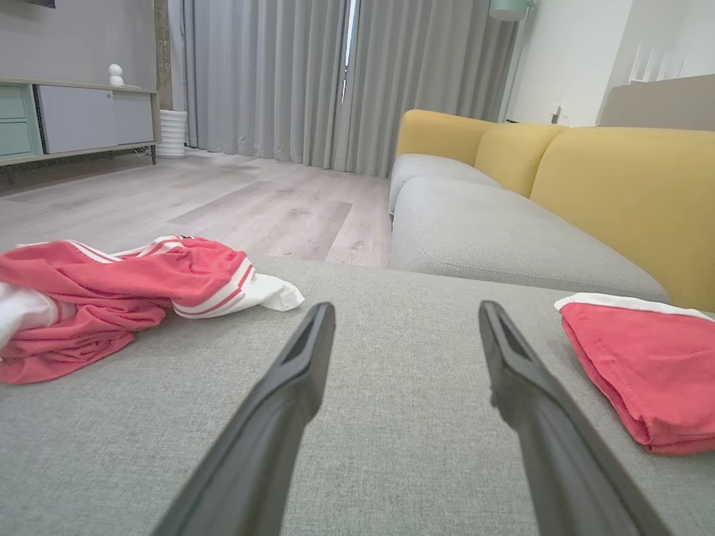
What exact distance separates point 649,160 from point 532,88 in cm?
214.0

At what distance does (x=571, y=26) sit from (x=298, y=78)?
2.35 meters

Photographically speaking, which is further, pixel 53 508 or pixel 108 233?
pixel 108 233

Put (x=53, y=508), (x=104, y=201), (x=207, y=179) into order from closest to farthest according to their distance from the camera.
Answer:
(x=53, y=508) < (x=104, y=201) < (x=207, y=179)

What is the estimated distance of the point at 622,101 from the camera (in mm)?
1526

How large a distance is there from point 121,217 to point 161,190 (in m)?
0.56

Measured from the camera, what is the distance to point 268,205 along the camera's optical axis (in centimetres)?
218.8

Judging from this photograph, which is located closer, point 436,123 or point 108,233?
point 108,233

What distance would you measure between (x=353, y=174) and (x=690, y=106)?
2821 mm

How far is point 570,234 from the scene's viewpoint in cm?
91.2

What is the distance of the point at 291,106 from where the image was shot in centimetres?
362.1

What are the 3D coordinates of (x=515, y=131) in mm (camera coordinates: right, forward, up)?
(894, 1999, 780)

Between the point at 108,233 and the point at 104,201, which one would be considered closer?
the point at 108,233

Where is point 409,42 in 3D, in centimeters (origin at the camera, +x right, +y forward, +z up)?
(47.5, 333.5, 205.1)

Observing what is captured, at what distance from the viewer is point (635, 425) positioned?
22.8cm

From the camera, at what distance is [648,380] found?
0.816 feet

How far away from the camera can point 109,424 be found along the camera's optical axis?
22.9 cm

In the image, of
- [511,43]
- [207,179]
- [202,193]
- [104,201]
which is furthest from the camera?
[511,43]

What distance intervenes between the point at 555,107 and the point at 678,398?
2478mm

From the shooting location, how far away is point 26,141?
182.5 centimetres

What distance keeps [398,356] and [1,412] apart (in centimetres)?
26.1

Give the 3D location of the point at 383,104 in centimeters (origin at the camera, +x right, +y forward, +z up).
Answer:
(25.5, 354.4, 156.5)

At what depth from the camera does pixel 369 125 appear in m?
3.62
